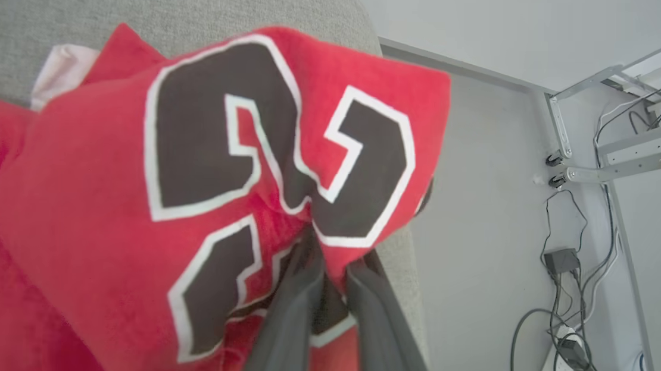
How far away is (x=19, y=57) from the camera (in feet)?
0.457

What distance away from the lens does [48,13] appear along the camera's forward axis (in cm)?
15.2

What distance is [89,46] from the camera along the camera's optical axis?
157 mm

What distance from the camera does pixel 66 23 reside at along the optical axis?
15.5 centimetres

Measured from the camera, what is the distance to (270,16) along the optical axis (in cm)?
23.1

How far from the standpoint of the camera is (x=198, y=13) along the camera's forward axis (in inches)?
7.83

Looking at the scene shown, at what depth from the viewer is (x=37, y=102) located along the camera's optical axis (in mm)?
135

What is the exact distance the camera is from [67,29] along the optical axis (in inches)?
6.08

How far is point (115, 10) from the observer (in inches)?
6.73

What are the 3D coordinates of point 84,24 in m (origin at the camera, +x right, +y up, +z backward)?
(-0.142, 0.093, -0.160)

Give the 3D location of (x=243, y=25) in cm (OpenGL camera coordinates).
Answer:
(-6.5, 12.0, -21.5)
